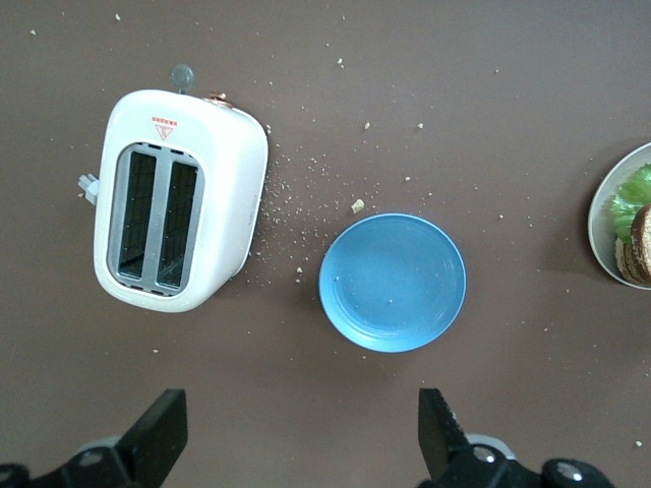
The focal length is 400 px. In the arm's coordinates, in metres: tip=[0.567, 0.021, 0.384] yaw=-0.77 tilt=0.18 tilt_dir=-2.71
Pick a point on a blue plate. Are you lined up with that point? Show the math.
Blue plate: at (392, 279)
Spot straight below the gripper: (340, 220)
Offset right in the image ≈ 0.072 m
Offset up in the image ≈ -0.080 m
Image right, in the arm's axes = (cos(yaw), sin(yaw)) = (cos(-0.77), sin(-0.77)) = (0.718, -0.696)
Image up, in the arm's axes = (-sin(yaw), cos(yaw)) = (0.696, 0.718)
Move = offset right · image right + offset up · image up = 0.072 · (0.718, -0.696) + (-0.080) · (0.696, 0.718) = (-0.004, -0.108) m
Goal = tip + move = (0.567, 0.021) + (-0.004, -0.108) = (0.563, -0.087) m
Distance to move = √((-0.004)² + (-0.108)²) = 0.108 m
Lined up (within 0.02 m)? 0.108 ≥ 0.02, so no
